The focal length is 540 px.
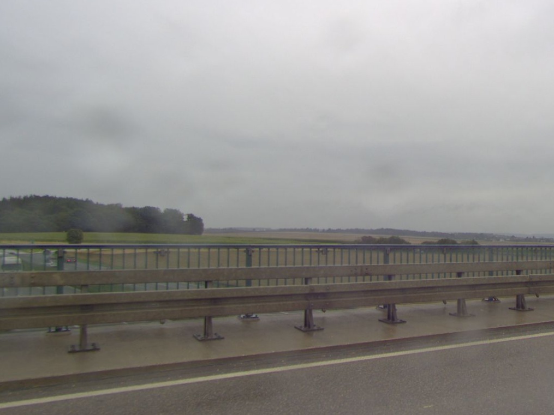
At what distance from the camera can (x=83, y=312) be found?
5975mm

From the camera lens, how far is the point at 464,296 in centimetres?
941

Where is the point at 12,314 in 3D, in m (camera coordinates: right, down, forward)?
(-2.54, 1.02, 5.77)

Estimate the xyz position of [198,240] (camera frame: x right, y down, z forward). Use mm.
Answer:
(-1033, 444, 7624)

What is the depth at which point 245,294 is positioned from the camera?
664cm

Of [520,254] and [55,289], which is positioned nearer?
[55,289]

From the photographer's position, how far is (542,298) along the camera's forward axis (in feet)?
30.1

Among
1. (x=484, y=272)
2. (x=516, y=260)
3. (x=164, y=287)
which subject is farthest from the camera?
(x=516, y=260)

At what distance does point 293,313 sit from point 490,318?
9.81ft

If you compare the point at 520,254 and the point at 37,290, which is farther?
the point at 520,254

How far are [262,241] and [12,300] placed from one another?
3.20 meters

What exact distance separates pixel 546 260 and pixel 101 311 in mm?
7149

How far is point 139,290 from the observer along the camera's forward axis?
279 inches

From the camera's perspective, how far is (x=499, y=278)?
26.7ft

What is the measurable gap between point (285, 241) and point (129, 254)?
2101mm

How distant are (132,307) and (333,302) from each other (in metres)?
2.41

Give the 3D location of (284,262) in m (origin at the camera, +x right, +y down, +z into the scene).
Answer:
(0.13, 0.77, 8.02)

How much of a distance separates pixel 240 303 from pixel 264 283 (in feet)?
1.15

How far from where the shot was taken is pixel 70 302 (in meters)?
5.96

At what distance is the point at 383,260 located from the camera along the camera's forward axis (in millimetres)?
7584

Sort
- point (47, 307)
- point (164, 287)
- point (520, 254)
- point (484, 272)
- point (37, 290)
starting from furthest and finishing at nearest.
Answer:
1. point (520, 254)
2. point (484, 272)
3. point (164, 287)
4. point (37, 290)
5. point (47, 307)

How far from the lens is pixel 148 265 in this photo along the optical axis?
24.0 ft

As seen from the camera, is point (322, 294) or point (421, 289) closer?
point (322, 294)
